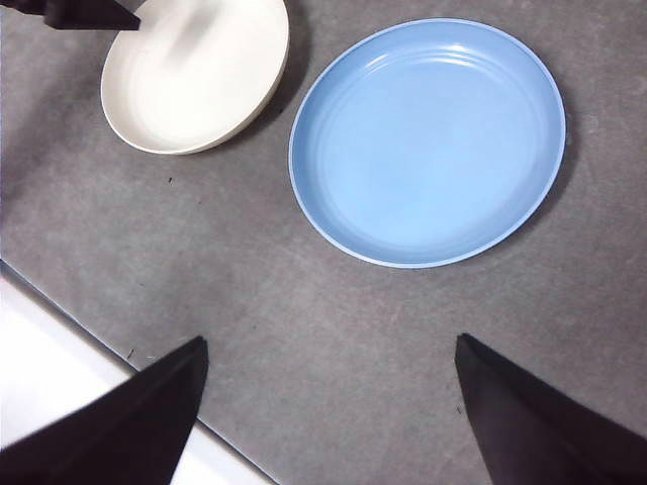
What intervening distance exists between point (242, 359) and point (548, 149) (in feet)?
0.885

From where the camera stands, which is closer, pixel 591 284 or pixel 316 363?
pixel 591 284

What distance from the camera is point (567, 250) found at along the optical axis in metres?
0.306

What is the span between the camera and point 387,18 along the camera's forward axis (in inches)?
15.73

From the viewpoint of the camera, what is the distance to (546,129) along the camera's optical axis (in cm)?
31.6

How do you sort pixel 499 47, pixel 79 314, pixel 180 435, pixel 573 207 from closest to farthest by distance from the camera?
1. pixel 180 435
2. pixel 573 207
3. pixel 499 47
4. pixel 79 314

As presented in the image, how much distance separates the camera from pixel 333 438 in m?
0.318

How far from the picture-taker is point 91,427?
0.256 ft

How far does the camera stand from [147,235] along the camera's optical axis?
414mm

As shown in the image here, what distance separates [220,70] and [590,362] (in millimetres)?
379

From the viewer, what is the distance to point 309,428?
32.5 centimetres

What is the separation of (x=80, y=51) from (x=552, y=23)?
48.3 centimetres

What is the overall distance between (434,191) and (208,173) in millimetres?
204

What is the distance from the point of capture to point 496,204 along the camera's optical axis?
322 millimetres

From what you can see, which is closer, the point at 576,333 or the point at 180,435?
the point at 180,435

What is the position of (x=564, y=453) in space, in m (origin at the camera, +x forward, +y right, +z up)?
(0.075, 0.038, -0.035)

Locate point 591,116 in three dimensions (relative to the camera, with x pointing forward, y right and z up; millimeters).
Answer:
(326, 185, 89)

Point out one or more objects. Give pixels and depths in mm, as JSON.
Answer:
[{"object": "white plate", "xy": [197, 76], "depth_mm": 438}]
